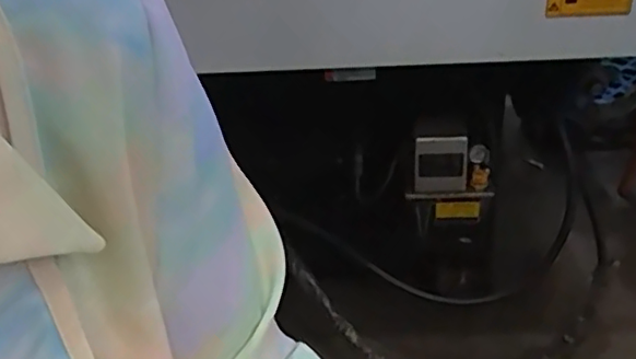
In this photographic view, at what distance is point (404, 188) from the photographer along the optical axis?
1.56 metres

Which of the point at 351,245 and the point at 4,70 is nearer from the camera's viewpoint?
the point at 4,70

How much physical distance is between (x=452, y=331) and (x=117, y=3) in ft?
4.94

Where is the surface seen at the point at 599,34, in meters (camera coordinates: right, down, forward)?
(0.527, -0.271, 1.210)

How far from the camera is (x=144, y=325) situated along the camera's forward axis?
21.2 centimetres

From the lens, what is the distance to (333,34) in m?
1.19

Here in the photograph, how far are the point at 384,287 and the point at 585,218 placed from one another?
715mm

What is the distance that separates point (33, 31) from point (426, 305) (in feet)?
4.85

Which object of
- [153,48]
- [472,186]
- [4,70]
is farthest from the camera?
[472,186]

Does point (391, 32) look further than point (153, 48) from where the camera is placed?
Yes

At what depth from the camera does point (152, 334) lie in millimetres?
214

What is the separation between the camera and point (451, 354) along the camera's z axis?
1.57 metres

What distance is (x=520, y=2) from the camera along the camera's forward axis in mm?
1145

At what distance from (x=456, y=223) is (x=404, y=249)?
148 millimetres

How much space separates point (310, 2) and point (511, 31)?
1.228 ft

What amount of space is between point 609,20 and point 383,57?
0.42 m

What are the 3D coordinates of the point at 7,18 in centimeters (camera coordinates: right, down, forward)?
(-8.9, -4.6, 18.5)

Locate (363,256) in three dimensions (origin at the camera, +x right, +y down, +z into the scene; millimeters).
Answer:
(114, 194, 1631)

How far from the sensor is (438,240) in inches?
63.74

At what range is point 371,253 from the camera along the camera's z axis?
1.65 m

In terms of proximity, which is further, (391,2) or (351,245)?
(351,245)

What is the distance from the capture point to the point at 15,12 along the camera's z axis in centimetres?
18.6

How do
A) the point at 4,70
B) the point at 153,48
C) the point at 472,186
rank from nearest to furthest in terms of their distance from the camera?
the point at 4,70, the point at 153,48, the point at 472,186
